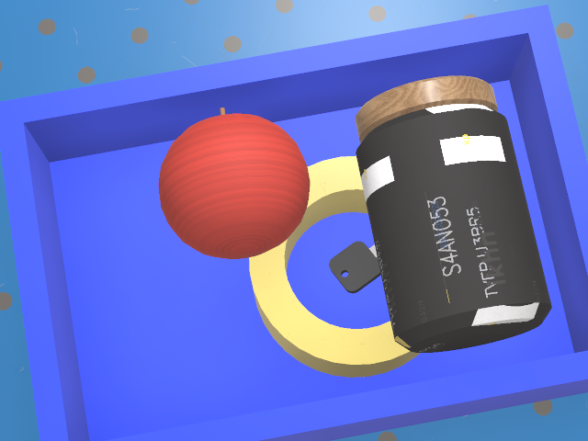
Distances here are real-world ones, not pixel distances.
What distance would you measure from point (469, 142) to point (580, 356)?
4.90 inches

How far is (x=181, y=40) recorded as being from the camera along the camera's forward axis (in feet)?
2.636

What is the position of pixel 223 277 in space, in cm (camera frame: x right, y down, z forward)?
(-4.0, 3.2, 76.4)

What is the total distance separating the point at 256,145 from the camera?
2.162ft

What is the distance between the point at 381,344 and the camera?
0.705 m

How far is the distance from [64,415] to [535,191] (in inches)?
11.59

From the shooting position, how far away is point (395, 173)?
654mm

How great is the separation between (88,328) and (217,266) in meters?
0.080

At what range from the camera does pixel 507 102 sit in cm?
78.8

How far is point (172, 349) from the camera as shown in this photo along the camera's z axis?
75.4 centimetres

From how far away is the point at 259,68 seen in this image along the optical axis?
719mm

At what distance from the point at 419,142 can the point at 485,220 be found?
0.161 feet

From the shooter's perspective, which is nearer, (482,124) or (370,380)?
(482,124)

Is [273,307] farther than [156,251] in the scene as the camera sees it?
No

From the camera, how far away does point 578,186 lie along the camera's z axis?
2.298 ft

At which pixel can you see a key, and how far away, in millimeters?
[356,265], 715 millimeters

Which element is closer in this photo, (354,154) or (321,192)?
(321,192)

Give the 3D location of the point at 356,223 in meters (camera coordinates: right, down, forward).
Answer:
(0.035, 0.002, 0.771)
